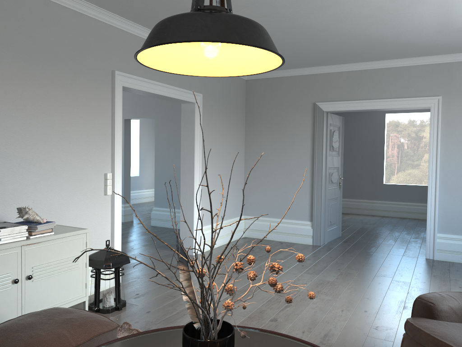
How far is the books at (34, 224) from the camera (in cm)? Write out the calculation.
Endpoints: (14, 223), (55, 223)
True size ≈ 30.2 cm
Size in pixels = 55 - 14 = 41 px
Focal length ≈ 400 px
Depth = focal length · true size / size in pixels = 400 · 30.2 / 41 = 294.6 cm
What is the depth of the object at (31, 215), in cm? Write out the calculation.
Endpoints: (18, 214), (46, 218)
True size ≈ 20.6 cm
Size in pixels = √((46 - 18)² + (218 - 214)²) = 28 px
Depth = focal length · true size / size in pixels = 400 · 20.6 / 28 = 294.3 cm
